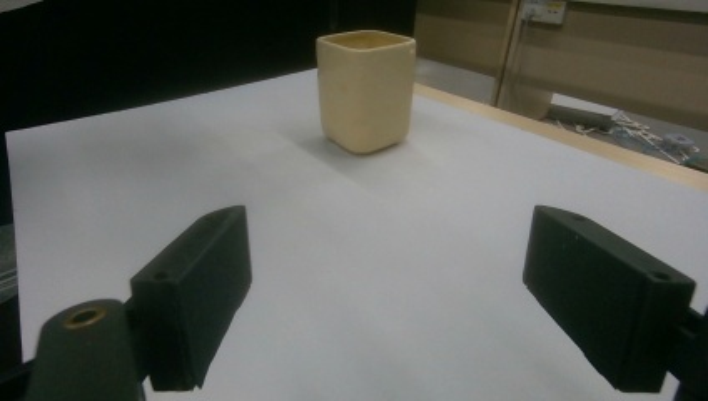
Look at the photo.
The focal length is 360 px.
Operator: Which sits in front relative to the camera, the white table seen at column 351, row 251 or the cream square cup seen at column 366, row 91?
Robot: Going with the white table.
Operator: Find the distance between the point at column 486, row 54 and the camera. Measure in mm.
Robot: About 1476 mm from the camera.
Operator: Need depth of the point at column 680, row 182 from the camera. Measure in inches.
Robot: It's roughly 13.7 in from the lens.
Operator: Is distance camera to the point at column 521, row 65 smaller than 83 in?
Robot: yes
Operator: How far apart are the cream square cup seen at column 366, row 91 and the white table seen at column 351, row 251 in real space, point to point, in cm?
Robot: I get 16.5 cm.
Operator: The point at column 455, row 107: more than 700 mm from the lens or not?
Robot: no
